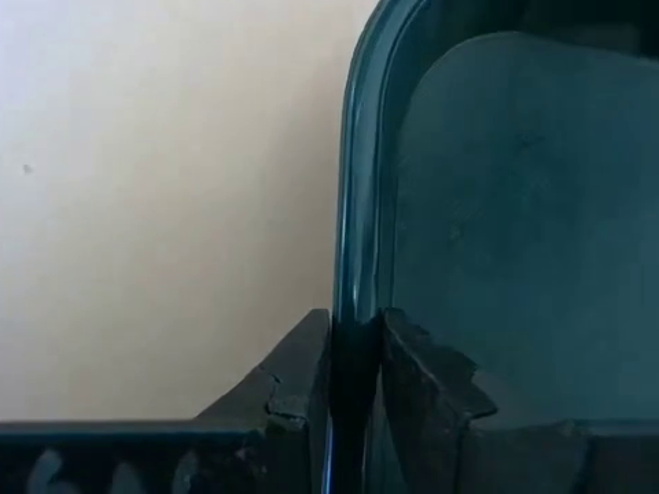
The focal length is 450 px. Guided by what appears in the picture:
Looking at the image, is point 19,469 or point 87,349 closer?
point 19,469

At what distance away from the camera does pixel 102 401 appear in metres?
0.146

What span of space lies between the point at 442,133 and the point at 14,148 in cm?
14.8

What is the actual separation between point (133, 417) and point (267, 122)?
0.116 meters

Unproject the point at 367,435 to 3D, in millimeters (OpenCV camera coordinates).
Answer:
(8, 41, 95)

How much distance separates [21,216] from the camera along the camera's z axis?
150mm

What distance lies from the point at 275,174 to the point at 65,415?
109 millimetres

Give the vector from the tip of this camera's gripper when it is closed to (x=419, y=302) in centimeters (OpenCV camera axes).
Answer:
(2.1, -0.3, 2.8)

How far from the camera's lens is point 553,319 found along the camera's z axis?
14.8 cm

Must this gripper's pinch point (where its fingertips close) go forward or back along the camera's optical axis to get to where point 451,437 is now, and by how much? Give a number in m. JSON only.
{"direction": "back", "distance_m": 0.048}

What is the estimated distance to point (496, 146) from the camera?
14.8 centimetres

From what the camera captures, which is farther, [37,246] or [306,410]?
[37,246]

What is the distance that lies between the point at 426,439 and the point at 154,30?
0.167 m

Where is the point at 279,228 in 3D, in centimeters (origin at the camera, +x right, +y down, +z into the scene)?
(-1.8, -0.7, 16.1)

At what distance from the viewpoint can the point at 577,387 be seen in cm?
14.8

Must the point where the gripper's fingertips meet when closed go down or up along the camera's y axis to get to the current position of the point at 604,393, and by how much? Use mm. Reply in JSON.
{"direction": "down", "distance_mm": 29}

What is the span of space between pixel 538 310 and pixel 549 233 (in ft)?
0.085

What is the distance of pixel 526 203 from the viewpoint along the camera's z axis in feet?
0.491

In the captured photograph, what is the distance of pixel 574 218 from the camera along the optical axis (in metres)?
0.153

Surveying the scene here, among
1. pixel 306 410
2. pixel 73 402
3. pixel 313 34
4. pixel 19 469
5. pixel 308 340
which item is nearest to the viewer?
pixel 19 469

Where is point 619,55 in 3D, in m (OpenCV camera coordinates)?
(0.101, -0.067, 0.158)

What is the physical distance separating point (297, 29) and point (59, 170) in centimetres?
10.2

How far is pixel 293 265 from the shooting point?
0.524ft

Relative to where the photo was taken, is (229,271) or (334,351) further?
(229,271)

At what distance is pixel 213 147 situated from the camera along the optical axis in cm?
16.2

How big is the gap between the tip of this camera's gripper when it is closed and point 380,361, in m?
0.014

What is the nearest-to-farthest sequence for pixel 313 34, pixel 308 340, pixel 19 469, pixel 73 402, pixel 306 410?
pixel 19 469 → pixel 306 410 → pixel 308 340 → pixel 73 402 → pixel 313 34
